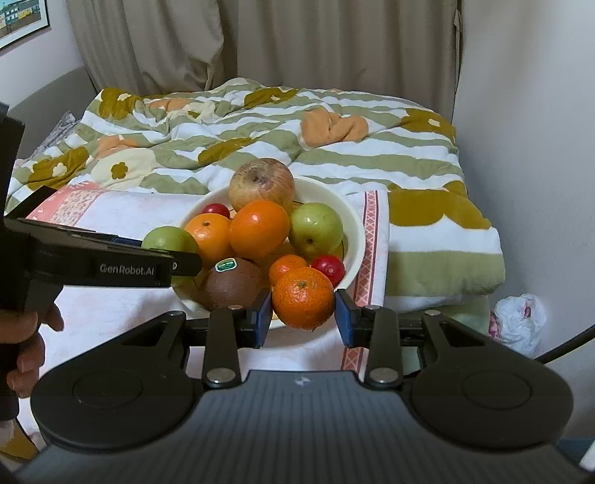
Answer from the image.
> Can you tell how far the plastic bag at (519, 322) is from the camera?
Approximately 44.6 centimeters.
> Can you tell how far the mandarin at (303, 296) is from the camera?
Approximately 12.3 centimeters.
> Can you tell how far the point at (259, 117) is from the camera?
Approximately 95.1 centimeters.
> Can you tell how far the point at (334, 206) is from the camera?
Approximately 30.7 centimeters.
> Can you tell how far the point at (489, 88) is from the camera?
Approximately 68.9 centimeters.
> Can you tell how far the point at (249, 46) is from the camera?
Approximately 114.8 centimeters.
